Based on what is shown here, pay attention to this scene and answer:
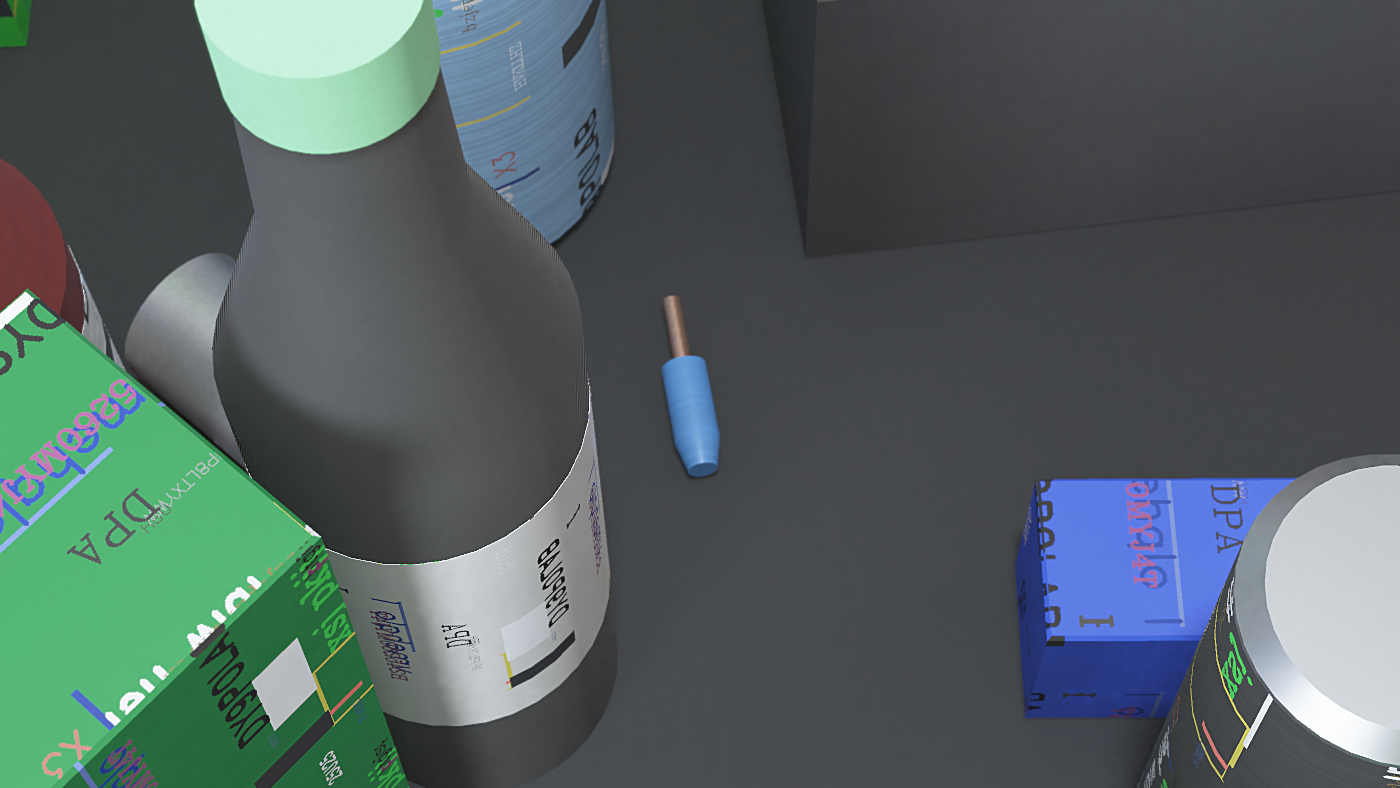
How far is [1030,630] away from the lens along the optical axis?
504 mm

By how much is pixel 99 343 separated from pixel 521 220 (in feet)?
0.40

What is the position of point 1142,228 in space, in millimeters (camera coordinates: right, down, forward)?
(102, -38, 571)

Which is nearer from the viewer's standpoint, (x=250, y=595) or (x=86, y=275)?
(x=250, y=595)

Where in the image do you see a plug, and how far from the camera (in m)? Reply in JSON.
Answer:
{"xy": [689, 398], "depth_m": 0.541}

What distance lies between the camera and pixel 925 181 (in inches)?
21.48

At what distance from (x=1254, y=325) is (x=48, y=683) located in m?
0.31

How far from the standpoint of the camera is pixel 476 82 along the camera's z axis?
49.9 cm

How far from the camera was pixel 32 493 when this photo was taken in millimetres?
364

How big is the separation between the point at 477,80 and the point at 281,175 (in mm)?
166

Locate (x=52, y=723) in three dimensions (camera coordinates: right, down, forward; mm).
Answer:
(-91, 46, 347)

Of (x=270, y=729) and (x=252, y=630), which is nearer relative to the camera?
(x=252, y=630)

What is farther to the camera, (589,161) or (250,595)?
(589,161)

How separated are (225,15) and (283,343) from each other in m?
0.07

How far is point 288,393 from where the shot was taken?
1.237 ft

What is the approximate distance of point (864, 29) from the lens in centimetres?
49.3

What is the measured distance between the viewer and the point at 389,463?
38.2 centimetres

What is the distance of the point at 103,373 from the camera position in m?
0.37
